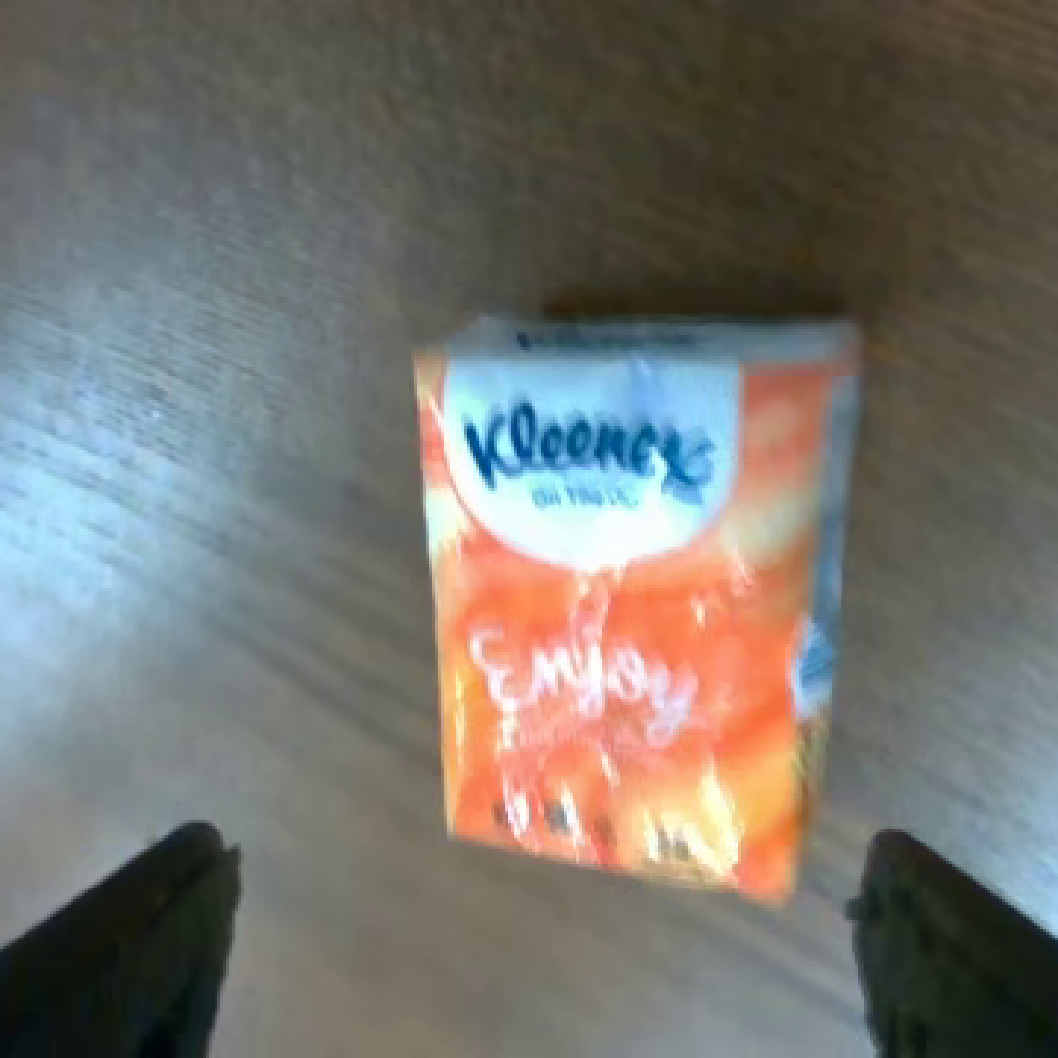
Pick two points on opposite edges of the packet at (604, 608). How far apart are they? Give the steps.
True size ≈ 5.2 cm
Endpoints: (435, 606), (835, 613)
Apparent size = √((835 − 435)² + (613 − 606)²) = 400 px
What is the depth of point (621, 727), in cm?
12.3
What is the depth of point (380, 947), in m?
0.198
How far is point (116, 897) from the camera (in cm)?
7.5
